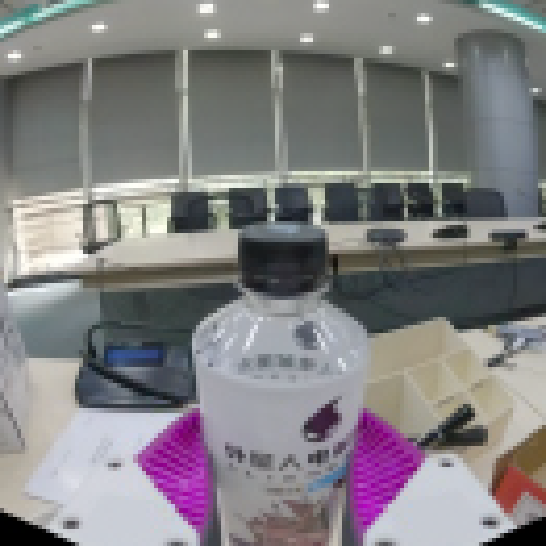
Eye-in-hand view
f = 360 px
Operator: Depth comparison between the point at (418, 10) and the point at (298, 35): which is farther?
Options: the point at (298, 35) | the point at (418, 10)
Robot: the point at (298, 35)
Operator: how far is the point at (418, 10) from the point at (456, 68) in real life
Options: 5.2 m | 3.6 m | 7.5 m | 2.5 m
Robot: 2.5 m
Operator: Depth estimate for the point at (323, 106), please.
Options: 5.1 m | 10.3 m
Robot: 5.1 m
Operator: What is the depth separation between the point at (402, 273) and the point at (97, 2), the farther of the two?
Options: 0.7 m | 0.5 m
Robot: 0.7 m
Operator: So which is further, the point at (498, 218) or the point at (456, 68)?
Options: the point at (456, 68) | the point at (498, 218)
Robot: the point at (456, 68)
